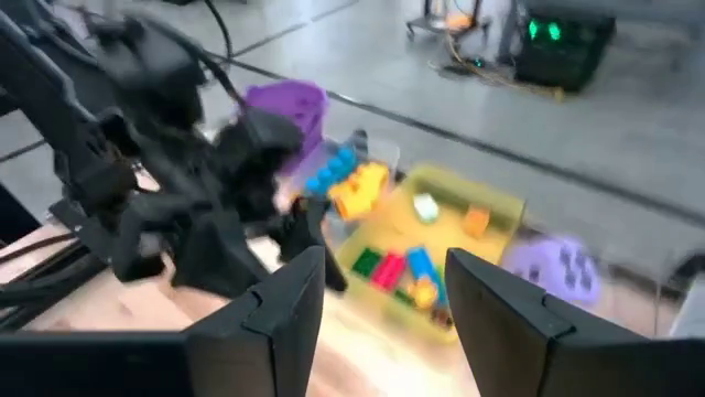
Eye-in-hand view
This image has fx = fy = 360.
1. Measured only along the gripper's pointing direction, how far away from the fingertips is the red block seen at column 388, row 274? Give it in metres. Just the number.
0.356
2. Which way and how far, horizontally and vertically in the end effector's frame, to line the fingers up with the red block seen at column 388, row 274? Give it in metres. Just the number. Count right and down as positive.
0.037, 0.228
